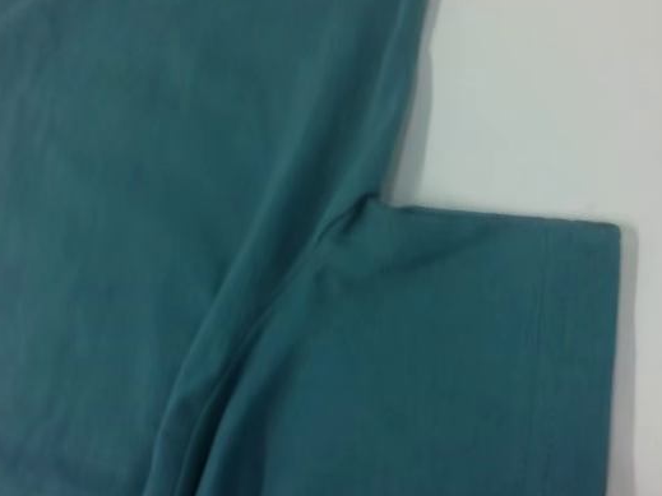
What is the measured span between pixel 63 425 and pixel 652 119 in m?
0.212

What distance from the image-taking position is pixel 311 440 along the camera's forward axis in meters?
0.228

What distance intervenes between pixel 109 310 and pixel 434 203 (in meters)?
0.121

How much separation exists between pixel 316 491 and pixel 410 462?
29 mm

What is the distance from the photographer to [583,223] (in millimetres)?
221

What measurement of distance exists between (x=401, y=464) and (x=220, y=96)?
151 mm

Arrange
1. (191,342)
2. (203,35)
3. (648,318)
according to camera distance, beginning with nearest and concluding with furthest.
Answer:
1. (648,318)
2. (191,342)
3. (203,35)

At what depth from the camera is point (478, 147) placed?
244mm

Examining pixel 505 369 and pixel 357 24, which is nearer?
pixel 505 369

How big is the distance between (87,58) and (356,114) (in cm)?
13.1

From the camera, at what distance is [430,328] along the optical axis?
0.227 meters

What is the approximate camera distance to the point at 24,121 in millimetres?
325

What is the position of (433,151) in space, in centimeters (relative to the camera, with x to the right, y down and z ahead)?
(3.3, -3.1, 24.9)

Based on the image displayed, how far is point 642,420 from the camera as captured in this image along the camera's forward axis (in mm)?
200

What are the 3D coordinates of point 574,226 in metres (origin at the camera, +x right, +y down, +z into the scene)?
(0.069, -0.006, 0.222)

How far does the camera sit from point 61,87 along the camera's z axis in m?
0.323

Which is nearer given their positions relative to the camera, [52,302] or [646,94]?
[646,94]

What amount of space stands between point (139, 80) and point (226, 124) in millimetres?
50

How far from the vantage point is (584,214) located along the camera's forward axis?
0.735 feet

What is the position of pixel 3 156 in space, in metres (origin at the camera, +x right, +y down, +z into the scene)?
(-0.136, -0.038, 0.323)

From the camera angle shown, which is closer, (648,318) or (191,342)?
(648,318)

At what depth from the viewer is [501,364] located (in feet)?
0.709

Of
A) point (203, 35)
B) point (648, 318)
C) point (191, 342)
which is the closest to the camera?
point (648, 318)
